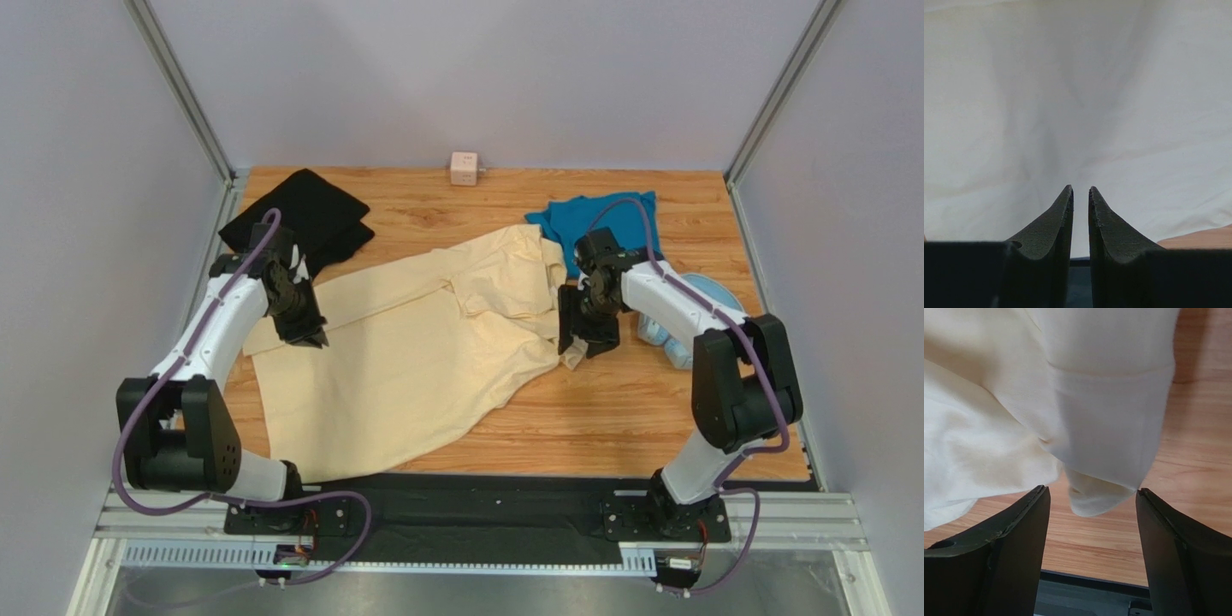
**Tool tip moves 2 inches along its heading. Still short of the sleeve hem seen at (1107, 417) afterwards? Write 1 for yes and 0 for no.**
0

